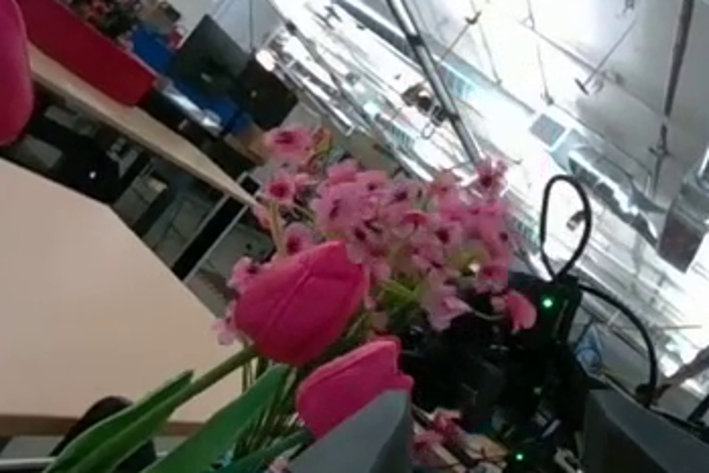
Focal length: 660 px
Which way to the long leaf located at (114, 437) from the tool tip, left or right?
A) left
B) right
A) left
Quick one: in the hand's frame, is the long leaf located at (114, 437) up or down from the tool line, and how far?
A) down by 2.2 in
B) up by 2.2 in
A) down by 2.2 in
Going 2 in along the direction the fingers point: short of the long leaf located at (114, 437) still?
A) No
B) Yes
B) Yes
